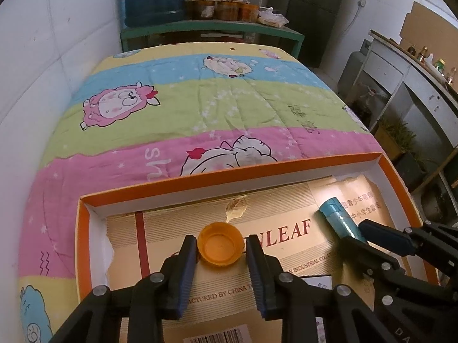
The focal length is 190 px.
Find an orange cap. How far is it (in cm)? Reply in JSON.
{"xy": [220, 245], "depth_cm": 12.0}
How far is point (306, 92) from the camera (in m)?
0.279
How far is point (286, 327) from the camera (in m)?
0.048
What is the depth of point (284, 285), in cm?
6.7
